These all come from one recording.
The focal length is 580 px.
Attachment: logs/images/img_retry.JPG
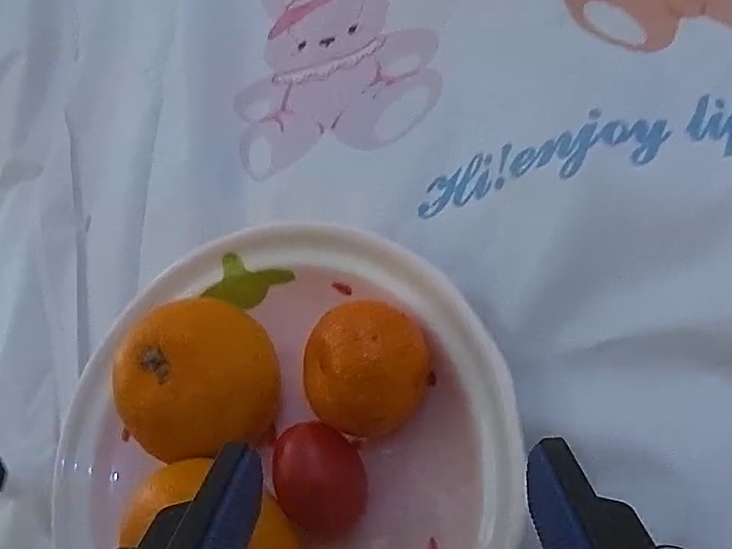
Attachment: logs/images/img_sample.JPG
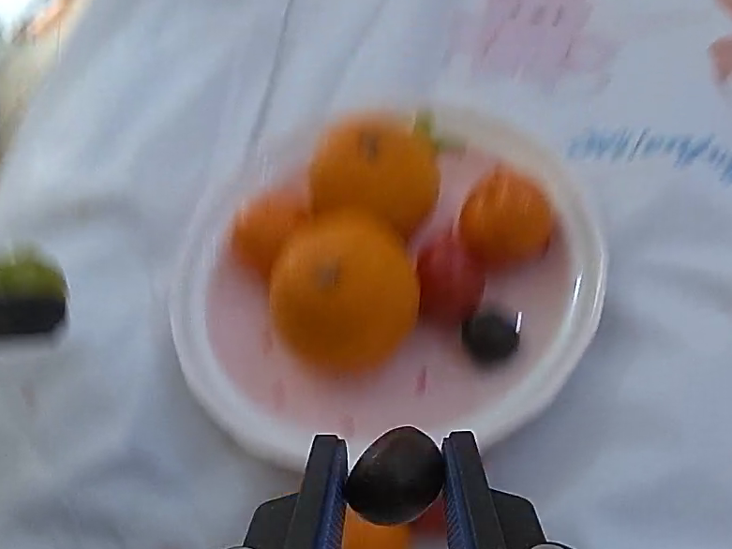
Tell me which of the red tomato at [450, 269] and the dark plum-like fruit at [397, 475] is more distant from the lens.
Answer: red tomato
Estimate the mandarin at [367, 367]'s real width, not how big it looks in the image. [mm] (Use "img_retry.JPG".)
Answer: 42
